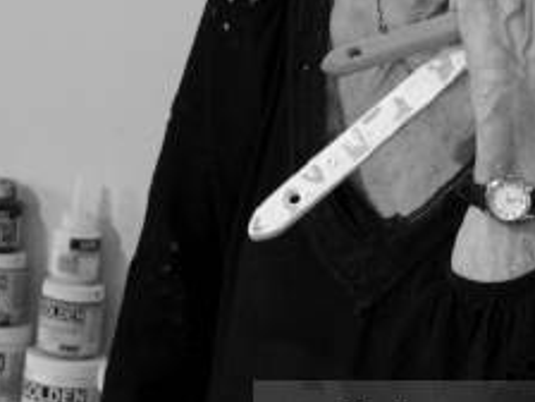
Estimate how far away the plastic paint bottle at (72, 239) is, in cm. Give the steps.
Opposite edges: (80, 182), (74, 284)
Actual size ≈ 8.2 cm
Apparent size = √((80 - 74)² + (284 - 182)²) = 102 px
Focal length ≈ 1700 px
Depth = focal length · actual size / apparent size = 1700 · 8.2 / 102 = 136.7 cm
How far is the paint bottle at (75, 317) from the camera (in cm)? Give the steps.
Opposite edges: (70, 280), (70, 358)
Actual size ≈ 6.3 cm
Apparent size = 358 - 280 = 78 px
Depth = focal length · actual size / apparent size = 1700 · 6.3 / 78 = 137.3 cm
